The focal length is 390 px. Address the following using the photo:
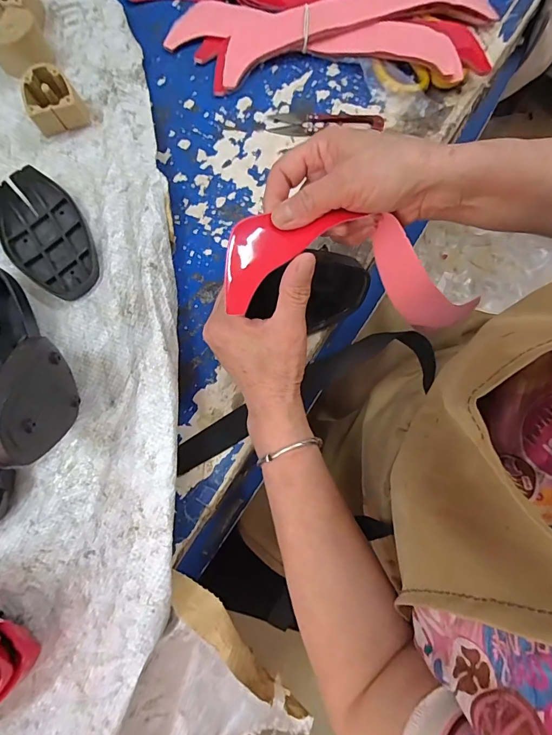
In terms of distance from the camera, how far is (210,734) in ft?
1.125

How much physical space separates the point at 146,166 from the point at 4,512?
33.2 centimetres

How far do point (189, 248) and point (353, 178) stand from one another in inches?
7.48

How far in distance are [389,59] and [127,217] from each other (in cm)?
31.5

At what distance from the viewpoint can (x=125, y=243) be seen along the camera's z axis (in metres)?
0.366

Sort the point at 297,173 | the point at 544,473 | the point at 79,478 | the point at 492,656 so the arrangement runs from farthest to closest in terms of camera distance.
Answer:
the point at 79,478 > the point at 297,173 > the point at 544,473 > the point at 492,656

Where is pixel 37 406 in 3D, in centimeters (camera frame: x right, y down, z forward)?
(-16.6, 2.7, 27.2)

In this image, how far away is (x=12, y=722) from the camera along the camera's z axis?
0.968ft

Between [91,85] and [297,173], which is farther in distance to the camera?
[91,85]

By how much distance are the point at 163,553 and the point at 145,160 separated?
1.146ft

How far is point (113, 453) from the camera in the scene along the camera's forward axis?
31.8 centimetres

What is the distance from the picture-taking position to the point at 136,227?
354mm

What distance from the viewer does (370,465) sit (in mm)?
402

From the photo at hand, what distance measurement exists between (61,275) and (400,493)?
13.85 inches

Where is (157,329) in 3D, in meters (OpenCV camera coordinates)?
(-0.097, -0.031, 0.322)

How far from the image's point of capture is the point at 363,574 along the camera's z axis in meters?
0.279

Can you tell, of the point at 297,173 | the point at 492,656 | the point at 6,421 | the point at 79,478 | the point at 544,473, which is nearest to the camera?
the point at 492,656

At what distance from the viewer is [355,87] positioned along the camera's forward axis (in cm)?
41.8

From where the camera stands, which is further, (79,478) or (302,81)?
(302,81)

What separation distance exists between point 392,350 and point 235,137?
0.923ft

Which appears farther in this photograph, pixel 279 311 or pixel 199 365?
pixel 199 365

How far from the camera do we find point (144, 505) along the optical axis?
289 mm

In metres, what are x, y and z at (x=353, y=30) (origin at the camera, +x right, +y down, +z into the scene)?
(0.081, -0.350, 0.406)
